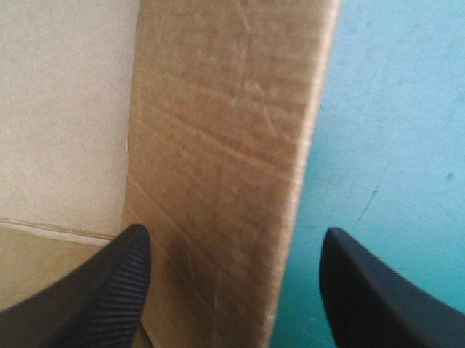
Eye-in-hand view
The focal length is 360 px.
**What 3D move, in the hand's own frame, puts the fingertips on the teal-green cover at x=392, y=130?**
0.077 m to the right, 0.023 m up, 0.066 m forward

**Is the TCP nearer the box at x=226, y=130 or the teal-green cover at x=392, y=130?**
the box

